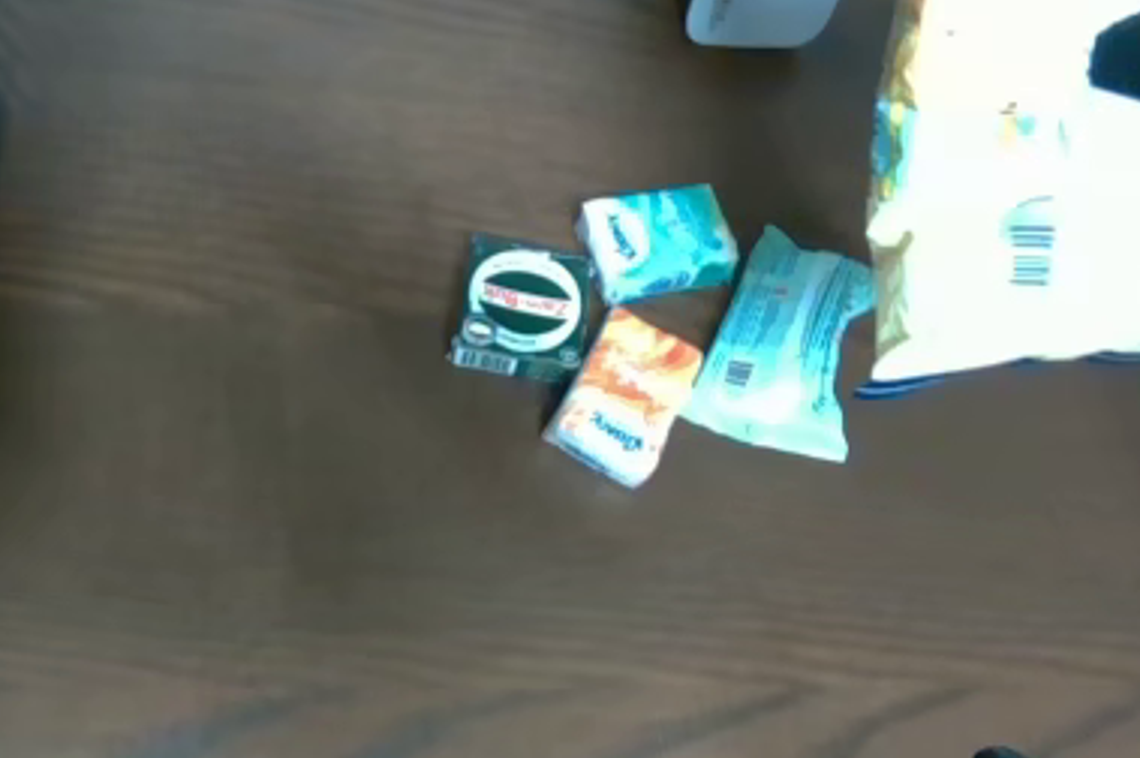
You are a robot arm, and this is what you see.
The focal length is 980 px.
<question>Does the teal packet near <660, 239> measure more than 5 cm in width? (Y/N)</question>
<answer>Y.</answer>
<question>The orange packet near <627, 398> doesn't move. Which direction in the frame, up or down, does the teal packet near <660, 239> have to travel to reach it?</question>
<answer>Down.</answer>
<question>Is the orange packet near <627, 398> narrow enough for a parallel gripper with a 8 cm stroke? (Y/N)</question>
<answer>Y.</answer>
